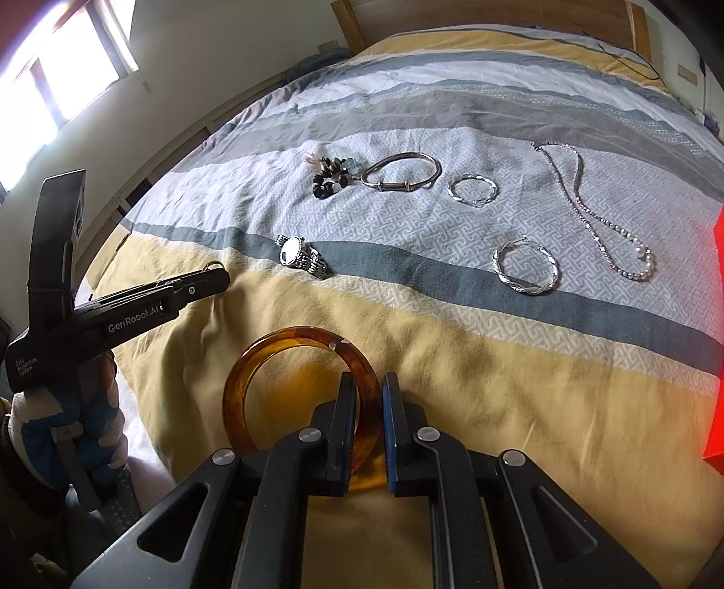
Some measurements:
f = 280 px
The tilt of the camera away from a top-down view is 40 deg.
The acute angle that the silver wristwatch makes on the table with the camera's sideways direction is 51 deg.
